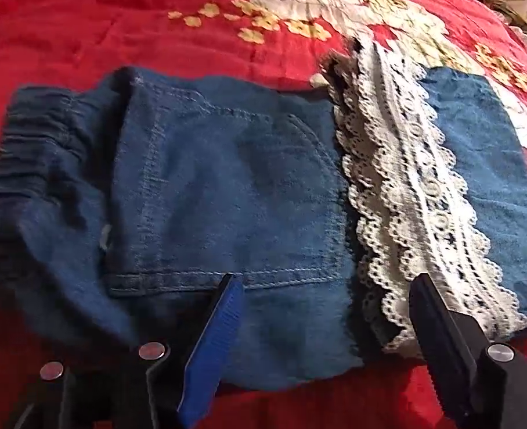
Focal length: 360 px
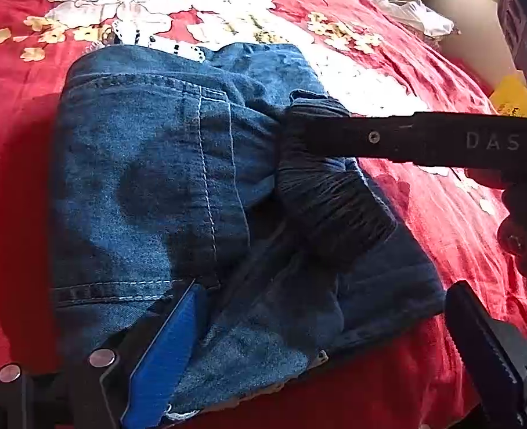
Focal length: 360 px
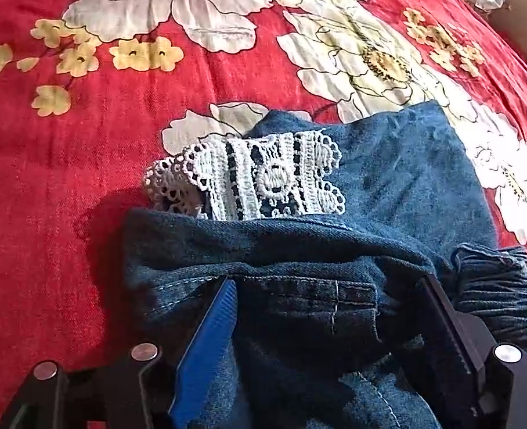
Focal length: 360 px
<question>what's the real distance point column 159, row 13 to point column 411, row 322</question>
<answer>224 millimetres</answer>
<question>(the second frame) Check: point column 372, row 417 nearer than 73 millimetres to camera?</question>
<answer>No</answer>
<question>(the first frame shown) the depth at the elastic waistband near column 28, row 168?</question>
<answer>121 millimetres</answer>
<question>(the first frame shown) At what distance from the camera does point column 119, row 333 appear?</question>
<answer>108 millimetres</answer>
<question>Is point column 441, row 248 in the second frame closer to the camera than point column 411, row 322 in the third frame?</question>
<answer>No</answer>
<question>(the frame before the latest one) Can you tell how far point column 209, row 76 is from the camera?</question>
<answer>169 millimetres</answer>
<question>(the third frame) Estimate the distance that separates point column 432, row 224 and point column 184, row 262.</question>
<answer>117 millimetres</answer>
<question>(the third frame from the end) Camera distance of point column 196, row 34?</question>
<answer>270 millimetres</answer>
